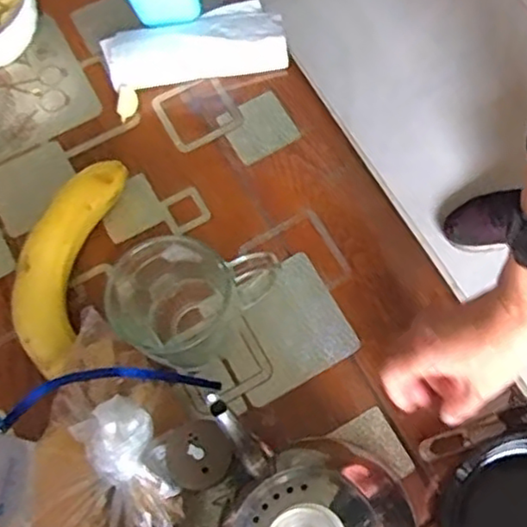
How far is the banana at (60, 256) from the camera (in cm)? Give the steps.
Opposite edges: (114, 160), (45, 378)
Real size: about 19.2 cm
Size in pixels = sqrt((114 - 45)^2 + (378 - 160)^2) = 229 px
Focal length: about 660 px
Distance from the camera = focal length * real size / size in pixels = 660 * 19.2 / 229 = 55.3 cm
